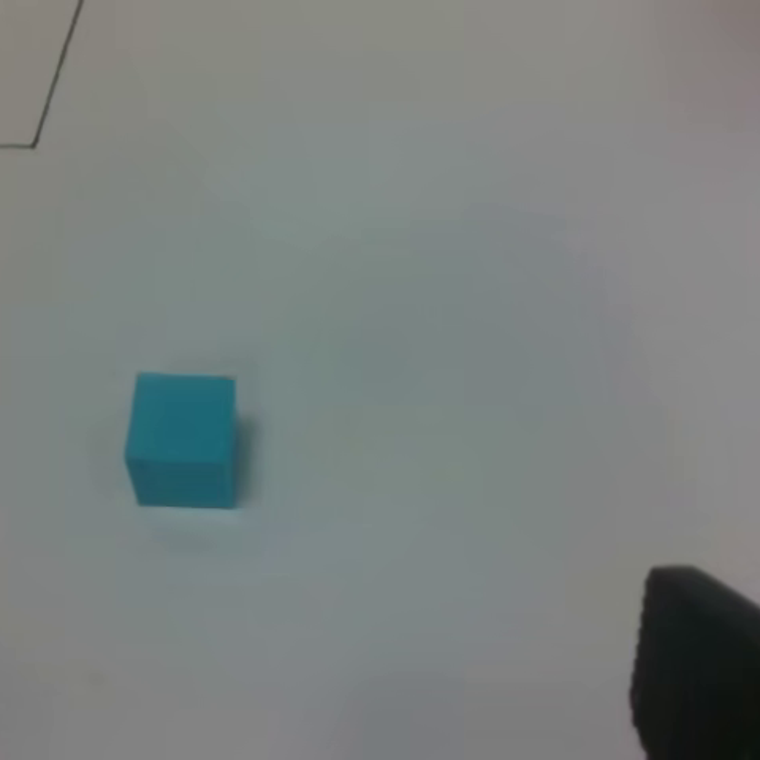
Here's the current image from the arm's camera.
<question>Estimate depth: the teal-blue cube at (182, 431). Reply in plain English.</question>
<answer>Its depth is about 377 millimetres.</answer>
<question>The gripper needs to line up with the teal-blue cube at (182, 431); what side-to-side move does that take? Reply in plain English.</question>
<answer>Looks like 27 millimetres to the left.</answer>
